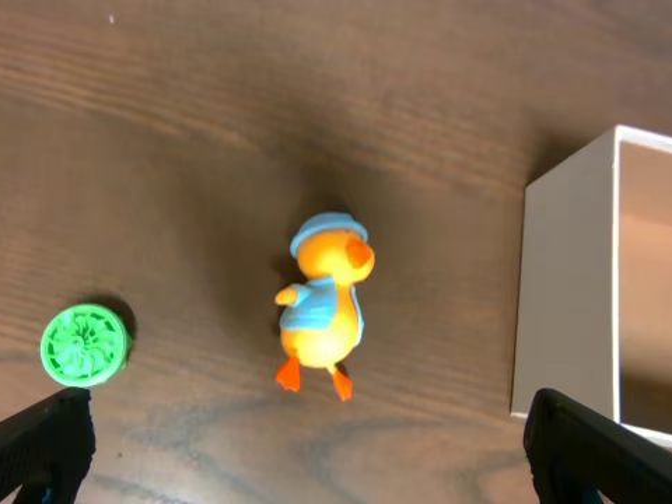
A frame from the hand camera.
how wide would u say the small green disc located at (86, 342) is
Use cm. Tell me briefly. 5.3 centimeters or so.
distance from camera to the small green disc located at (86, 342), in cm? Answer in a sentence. I'd estimate 28.7 centimeters.
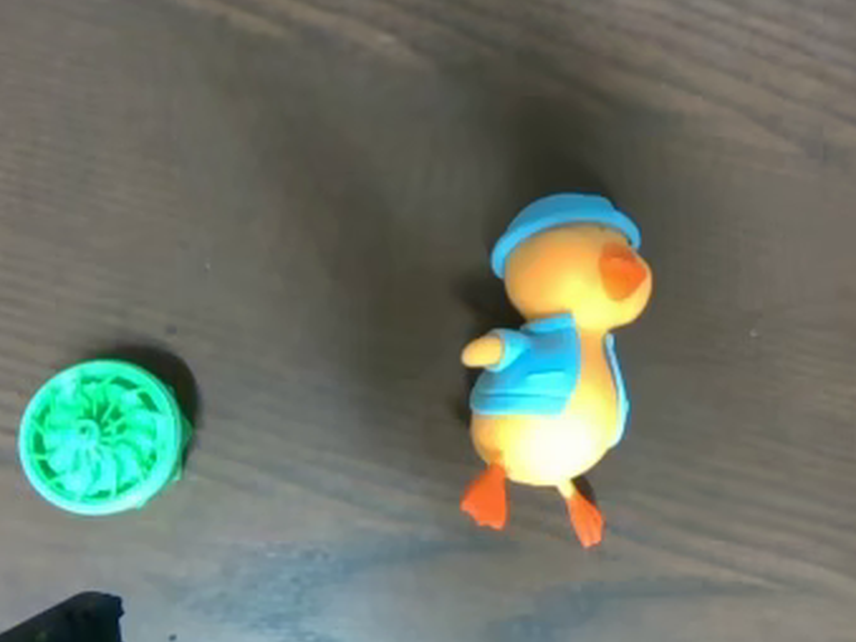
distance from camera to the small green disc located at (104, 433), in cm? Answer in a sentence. I'd estimate 27.4 centimeters.
